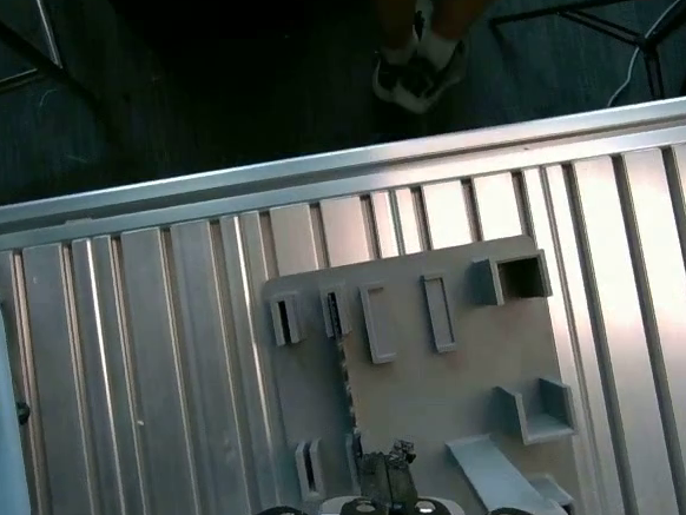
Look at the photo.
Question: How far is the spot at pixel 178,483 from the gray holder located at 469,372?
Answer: 9.3in

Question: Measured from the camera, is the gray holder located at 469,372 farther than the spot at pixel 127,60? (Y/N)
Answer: N

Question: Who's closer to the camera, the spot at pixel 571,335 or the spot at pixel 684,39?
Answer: The spot at pixel 571,335

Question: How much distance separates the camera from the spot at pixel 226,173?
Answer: 14.5in

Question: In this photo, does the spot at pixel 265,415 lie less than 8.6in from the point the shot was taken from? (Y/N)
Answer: N

